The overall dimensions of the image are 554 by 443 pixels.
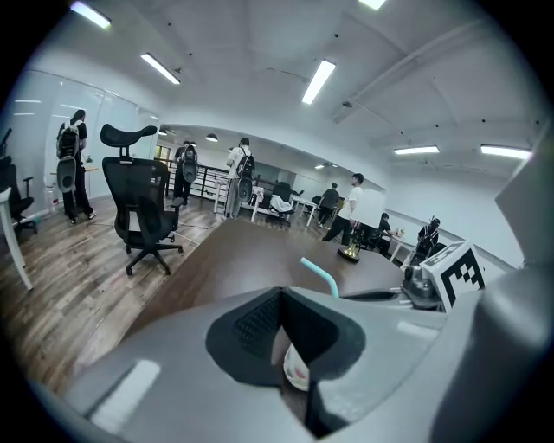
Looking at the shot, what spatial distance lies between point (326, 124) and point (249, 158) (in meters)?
2.588

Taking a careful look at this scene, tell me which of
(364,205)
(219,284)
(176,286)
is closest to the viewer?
(176,286)

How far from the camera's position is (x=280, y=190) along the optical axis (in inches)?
130.80

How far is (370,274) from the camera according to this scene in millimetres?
514

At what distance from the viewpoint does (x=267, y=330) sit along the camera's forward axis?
78mm

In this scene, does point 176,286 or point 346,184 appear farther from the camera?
point 346,184

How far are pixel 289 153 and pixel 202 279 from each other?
482.8 cm

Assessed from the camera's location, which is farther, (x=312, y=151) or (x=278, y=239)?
(x=312, y=151)

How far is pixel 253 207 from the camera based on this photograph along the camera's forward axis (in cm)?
354.6

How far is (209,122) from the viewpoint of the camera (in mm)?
2865

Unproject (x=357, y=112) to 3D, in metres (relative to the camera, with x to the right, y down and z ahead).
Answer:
(1.910, -2.640, 2.310)

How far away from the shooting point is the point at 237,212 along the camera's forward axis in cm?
250.4

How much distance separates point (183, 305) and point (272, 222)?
303.8 cm

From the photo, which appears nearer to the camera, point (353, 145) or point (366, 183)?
point (353, 145)

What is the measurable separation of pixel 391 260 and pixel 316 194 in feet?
10.788

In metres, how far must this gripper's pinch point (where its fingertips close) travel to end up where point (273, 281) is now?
0.262

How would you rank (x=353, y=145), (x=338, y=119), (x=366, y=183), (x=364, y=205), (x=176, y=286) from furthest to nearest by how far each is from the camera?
(x=366, y=183) → (x=353, y=145) → (x=338, y=119) → (x=364, y=205) → (x=176, y=286)

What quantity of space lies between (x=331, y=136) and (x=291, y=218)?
274.8 centimetres

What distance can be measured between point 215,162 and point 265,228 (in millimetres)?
4723

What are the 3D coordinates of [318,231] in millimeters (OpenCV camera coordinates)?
(1164, 274, 3675)

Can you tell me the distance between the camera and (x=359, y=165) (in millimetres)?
3380

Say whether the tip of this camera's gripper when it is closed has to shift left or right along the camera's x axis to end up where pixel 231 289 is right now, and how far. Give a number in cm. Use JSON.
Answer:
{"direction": "left", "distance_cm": 11.8}

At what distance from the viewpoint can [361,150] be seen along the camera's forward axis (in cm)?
324.1

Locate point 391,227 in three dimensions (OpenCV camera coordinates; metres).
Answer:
(3.600, 0.191, 3.402)

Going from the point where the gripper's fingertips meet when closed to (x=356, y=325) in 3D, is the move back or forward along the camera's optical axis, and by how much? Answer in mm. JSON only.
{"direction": "back", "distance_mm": 65}

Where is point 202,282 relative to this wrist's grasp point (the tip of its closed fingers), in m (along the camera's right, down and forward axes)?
(-0.185, 0.088, 0.154)

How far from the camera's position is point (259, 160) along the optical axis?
4.379 m
